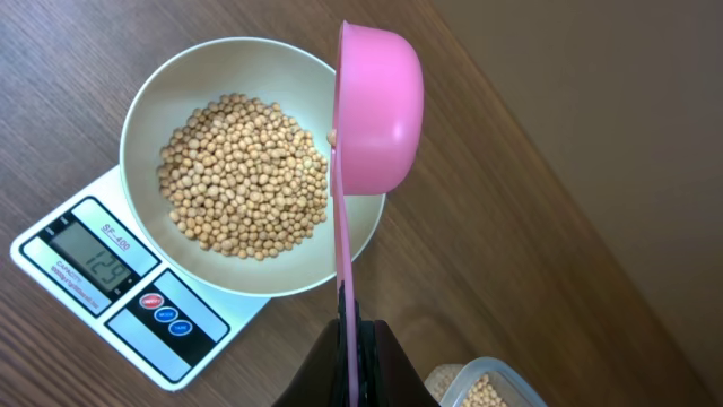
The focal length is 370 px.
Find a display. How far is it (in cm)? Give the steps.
Position in the image: (73, 242)
Endpoints: (62, 231), (119, 283)
Apparent span = sqrt((119 - 62)^2 + (283 - 231)^2) = 77 px
True span ≈ 5.1 cm
Distance from the camera = focal length * true span / apparent span = 370 * 5.1 / 77 = 24.5 cm
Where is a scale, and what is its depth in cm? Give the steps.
Position in the image: (170, 320)
Endpoints: (57, 207), (221, 351)
Apparent span = sqrt((221 - 57)^2 + (351 - 207)^2) = 218 px
True span ≈ 15.3 cm
Distance from the camera = focal length * true span / apparent span = 370 * 15.3 / 218 = 26.0 cm
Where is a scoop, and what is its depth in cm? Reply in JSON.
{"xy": [380, 86], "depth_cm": 12.7}
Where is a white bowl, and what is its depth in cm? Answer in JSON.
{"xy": [257, 67], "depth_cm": 26.2}
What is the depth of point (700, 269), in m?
0.474
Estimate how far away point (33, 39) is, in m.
0.272
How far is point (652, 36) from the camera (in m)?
0.341
